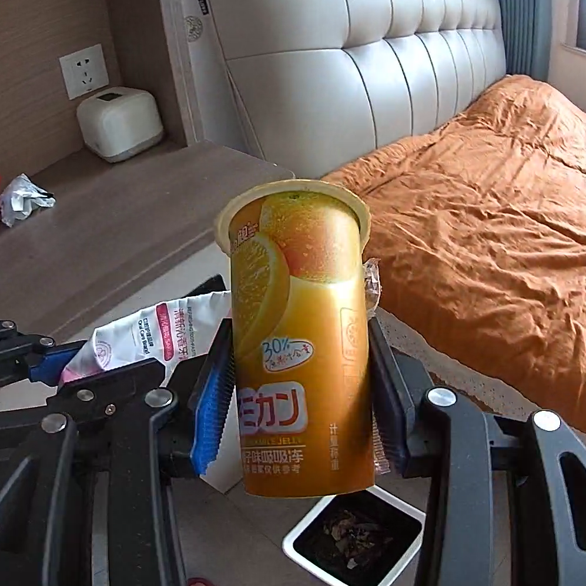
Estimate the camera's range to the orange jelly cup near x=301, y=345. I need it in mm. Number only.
89
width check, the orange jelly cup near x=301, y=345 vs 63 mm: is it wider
No
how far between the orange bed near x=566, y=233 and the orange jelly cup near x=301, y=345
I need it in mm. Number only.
898
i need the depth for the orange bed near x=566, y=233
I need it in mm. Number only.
707
